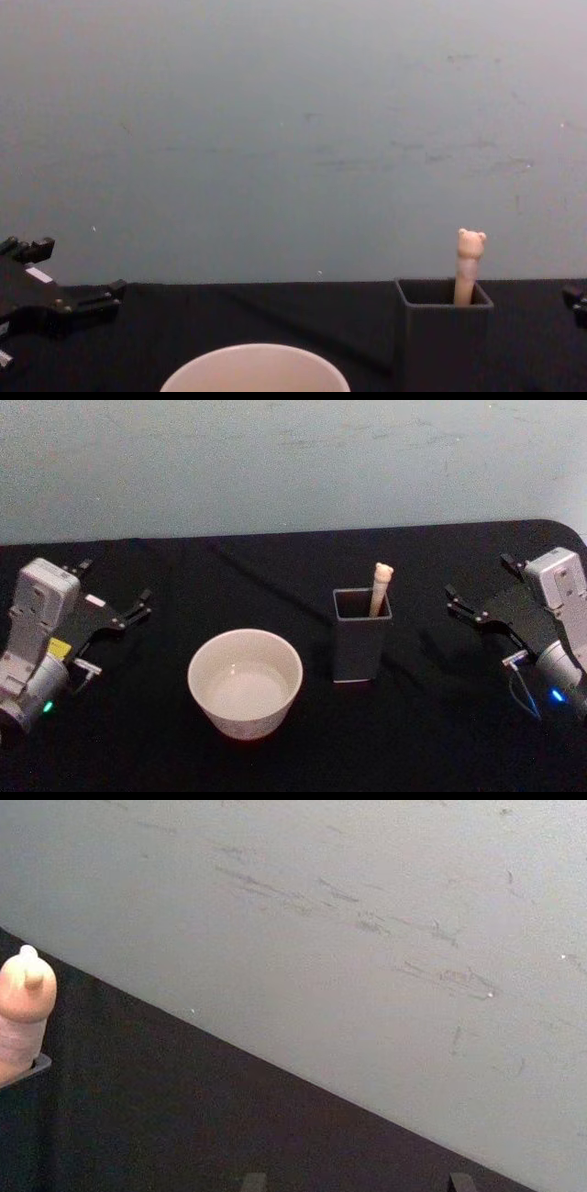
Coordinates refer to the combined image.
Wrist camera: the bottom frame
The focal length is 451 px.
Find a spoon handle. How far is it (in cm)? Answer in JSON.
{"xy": [19, 1013], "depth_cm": 13.7}
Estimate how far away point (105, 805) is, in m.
0.42
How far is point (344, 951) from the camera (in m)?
0.41
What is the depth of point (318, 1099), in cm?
43.1
